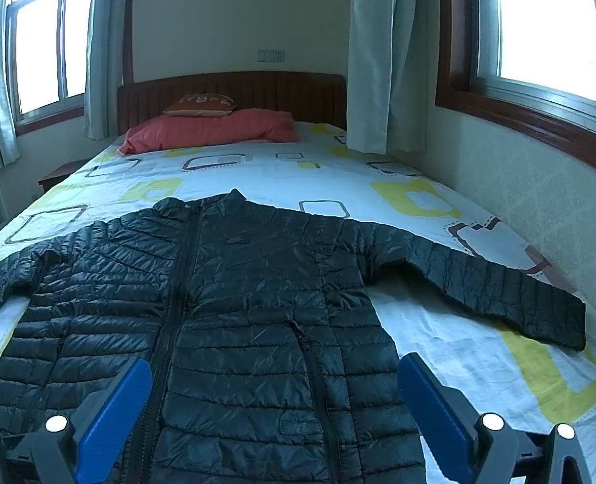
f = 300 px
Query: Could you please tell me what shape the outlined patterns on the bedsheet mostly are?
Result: They are mostly rectangles with rounded corners.
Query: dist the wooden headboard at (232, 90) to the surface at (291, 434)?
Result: 73.8in
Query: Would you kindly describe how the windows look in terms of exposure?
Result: The windows are overexposed and appear almost pure white.
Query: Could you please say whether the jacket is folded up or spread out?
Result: Spread out flat
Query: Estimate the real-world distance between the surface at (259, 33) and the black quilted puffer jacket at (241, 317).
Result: 75.9in
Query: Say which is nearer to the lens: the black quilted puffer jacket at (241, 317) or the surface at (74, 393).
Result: the surface at (74, 393)
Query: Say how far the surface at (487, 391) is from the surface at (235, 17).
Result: 83.8in
